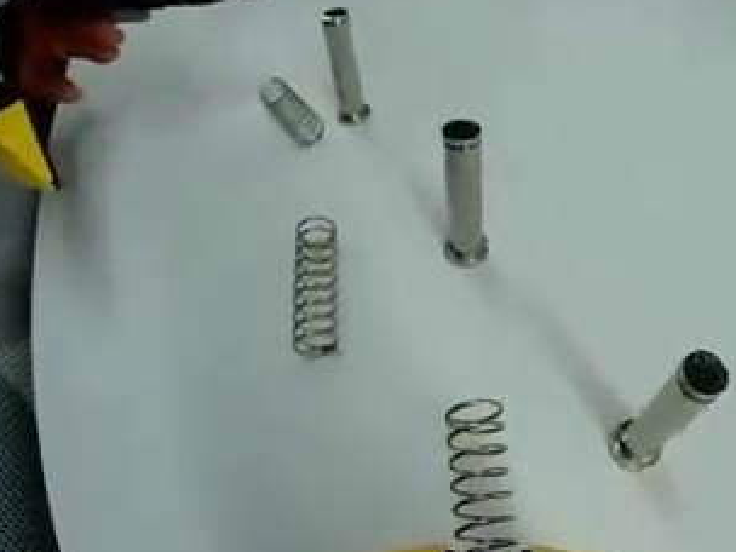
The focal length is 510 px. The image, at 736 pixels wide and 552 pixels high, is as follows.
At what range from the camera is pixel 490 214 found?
0.20 m

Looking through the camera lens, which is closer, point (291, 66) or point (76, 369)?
point (76, 369)

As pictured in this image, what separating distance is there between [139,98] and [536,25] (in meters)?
0.27

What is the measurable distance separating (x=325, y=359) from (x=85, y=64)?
39.5 centimetres

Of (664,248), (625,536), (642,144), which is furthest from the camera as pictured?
(642,144)

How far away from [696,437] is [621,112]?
6.65 inches

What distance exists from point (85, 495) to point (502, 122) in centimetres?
24.4

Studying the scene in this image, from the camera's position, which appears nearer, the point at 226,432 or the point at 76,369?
the point at 226,432

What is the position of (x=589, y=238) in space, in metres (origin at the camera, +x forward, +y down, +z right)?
(0.187, -0.016, 0.086)

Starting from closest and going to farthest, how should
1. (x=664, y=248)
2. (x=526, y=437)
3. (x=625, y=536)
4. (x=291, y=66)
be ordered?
(x=625, y=536), (x=526, y=437), (x=664, y=248), (x=291, y=66)

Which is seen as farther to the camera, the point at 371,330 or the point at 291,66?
the point at 291,66

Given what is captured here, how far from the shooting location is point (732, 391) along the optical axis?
0.14 meters

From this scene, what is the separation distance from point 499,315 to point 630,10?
279 mm

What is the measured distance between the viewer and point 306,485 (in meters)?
0.15

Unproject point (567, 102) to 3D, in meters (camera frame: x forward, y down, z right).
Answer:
(0.239, -0.091, 0.098)

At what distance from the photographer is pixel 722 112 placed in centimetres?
22.4

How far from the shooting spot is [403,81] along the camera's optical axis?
26.7 cm

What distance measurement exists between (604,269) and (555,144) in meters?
0.07

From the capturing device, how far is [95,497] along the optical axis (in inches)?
6.35

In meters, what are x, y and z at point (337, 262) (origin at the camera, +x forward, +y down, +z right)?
(0.200, -0.005, -0.012)

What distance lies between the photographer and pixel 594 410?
0.484 feet

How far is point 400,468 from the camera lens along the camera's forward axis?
0.490ft

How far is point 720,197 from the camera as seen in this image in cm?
19.0
